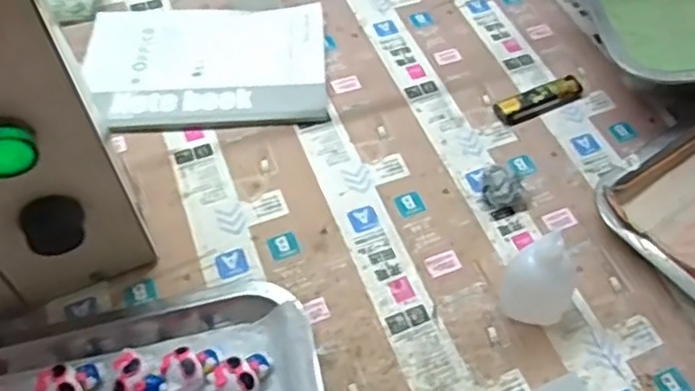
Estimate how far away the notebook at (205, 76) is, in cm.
57.5
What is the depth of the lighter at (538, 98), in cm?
57.1
